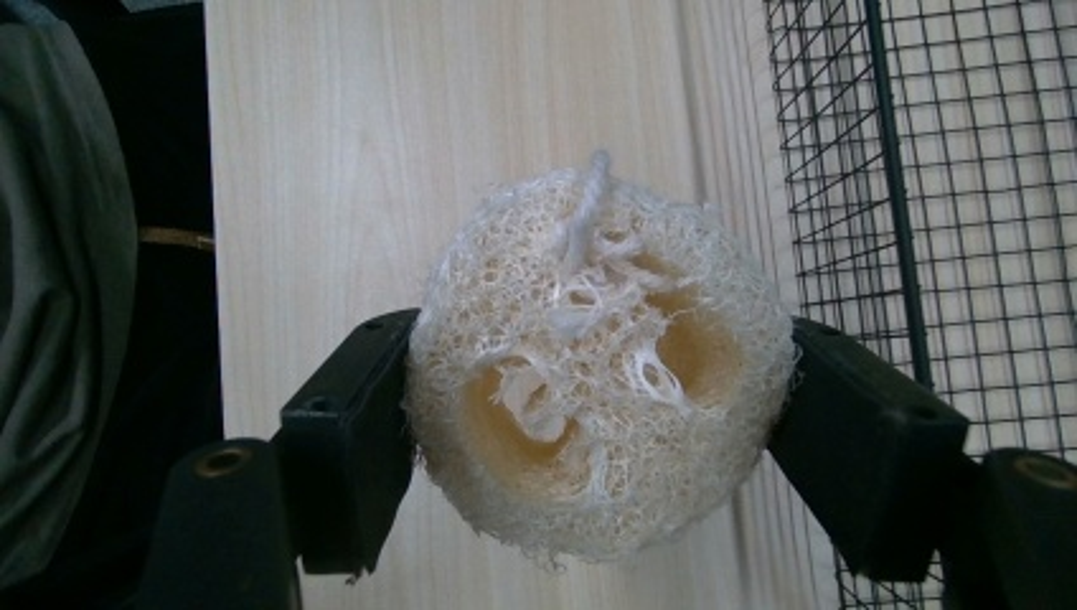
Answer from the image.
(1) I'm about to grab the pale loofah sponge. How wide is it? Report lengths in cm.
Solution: 4.9
